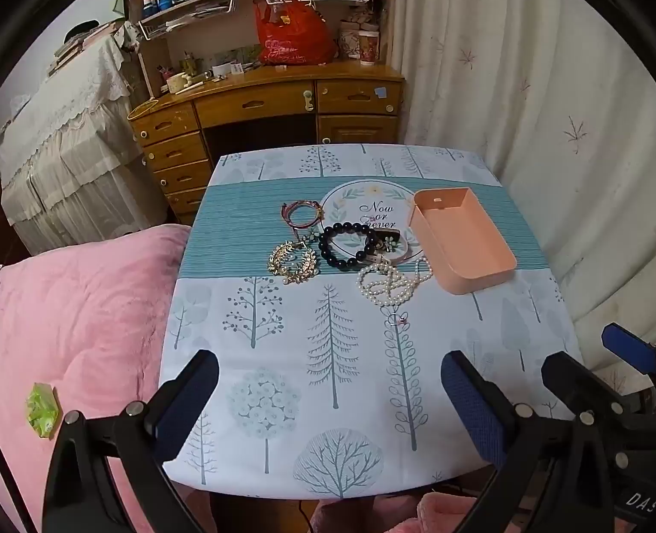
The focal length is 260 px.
The depth at the spot at pixel (133, 213) is 108.5 centimetres.
Along the camera's viewing axis, the spot at pixel (174, 270) is 58.9 centimetres out.
The image puts the spot at pixel (303, 102) at a depth of 88.8 centimetres.
From the spot at pixel (346, 152) to the spot at pixel (380, 255) it is 30.8 centimetres.
The depth of the spot at pixel (380, 255) is 36.9 centimetres.
distance from the spot at pixel (133, 213) to the spot at pixel (174, 270) is roughly 84.7 centimetres
The spot at pixel (518, 177) lies at roughly 44.3 centimetres from the camera.
